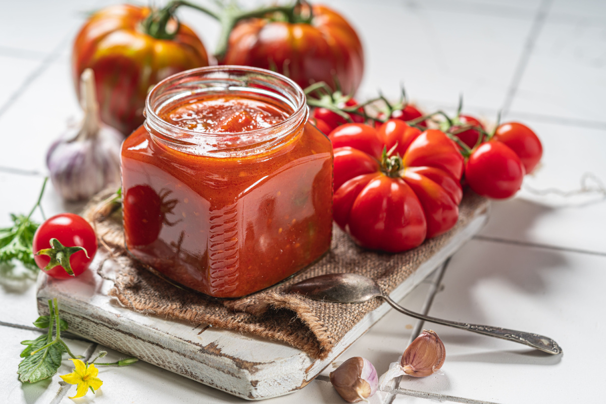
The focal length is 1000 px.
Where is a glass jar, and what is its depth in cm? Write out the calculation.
Location: (226, 181)
Endpoints: (223, 66), (230, 297)
Size in pixels = √((230 - 223)² + (297 - 66)²) = 231 px
Actual size ≈ 10.4 cm
Distance = focal length × actual size / size in pixels = 1000 × 10.4 / 231 = 45.0 cm
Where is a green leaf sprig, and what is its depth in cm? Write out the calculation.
Location: (51, 349)
Endpoints: (20, 354), (136, 358)
Size in pixels = √((136 - 20)² + (358 - 354)²) = 116 px
Actual size ≈ 5.2 cm
Distance = focal length × actual size / size in pixels = 1000 × 5.2 / 116 = 44.8 cm
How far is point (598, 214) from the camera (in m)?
0.57
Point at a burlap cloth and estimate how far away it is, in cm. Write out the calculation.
Location: (272, 301)
Endpoints: (111, 292), (484, 210)
Size in pixels = √((484 - 111)² + (292 - 210)²) = 382 px
Actual size ≈ 17.4 cm
Distance = focal length × actual size / size in pixels = 1000 × 17.4 / 382 = 45.5 cm
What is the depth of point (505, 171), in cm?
51.6
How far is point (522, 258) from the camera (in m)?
0.53
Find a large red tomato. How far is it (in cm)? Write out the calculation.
Location: (300, 46)
Endpoints: (229, 38), (362, 55)
Size in pixels = √((362 - 229)² + (55 - 38)²) = 134 px
Actual size ≈ 8.3 cm
Distance = focal length × actual size / size in pixels = 1000 × 8.3 / 134 = 61.9 cm
